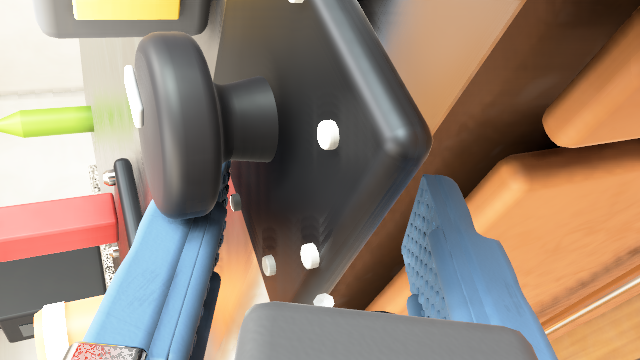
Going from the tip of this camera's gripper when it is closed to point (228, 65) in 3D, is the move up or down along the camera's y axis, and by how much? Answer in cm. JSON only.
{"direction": "up", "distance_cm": 3.7}

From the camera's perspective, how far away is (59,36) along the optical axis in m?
0.168

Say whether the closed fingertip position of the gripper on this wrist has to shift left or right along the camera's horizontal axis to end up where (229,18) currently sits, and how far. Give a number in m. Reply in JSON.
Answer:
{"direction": "left", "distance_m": 0.024}

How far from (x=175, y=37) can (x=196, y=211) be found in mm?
35

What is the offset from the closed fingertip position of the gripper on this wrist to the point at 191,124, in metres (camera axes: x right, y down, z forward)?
(-0.024, -0.016, -0.061)

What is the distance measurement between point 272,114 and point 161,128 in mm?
26

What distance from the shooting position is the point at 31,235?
50.7 cm

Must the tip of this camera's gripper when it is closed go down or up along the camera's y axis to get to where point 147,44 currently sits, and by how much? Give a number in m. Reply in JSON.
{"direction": "up", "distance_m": 0.033}

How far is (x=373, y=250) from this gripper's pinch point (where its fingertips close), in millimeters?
225

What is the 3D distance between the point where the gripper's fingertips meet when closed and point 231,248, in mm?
60

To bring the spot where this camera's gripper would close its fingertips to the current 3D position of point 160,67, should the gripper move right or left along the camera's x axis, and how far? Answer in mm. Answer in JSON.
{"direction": "left", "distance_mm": 30}

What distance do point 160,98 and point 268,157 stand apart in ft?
0.101

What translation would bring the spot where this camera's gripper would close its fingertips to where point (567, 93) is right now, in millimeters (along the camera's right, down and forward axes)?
(93, -39, 41)

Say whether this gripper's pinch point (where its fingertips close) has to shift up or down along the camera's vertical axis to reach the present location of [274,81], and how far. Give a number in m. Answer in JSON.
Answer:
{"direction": "up", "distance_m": 0.027}

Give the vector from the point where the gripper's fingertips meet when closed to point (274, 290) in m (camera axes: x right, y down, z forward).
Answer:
(-0.012, 0.022, -0.026)

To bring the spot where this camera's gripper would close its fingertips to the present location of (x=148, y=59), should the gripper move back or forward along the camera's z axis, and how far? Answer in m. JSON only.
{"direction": "back", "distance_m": 0.058}

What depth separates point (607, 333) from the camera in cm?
109.7

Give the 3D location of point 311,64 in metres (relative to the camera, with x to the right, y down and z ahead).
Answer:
(-0.002, -0.021, 0.095)

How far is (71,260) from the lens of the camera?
2.108 m

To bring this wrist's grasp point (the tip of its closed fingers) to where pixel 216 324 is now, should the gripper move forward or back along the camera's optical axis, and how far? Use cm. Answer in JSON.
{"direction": "forward", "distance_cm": 8.9}
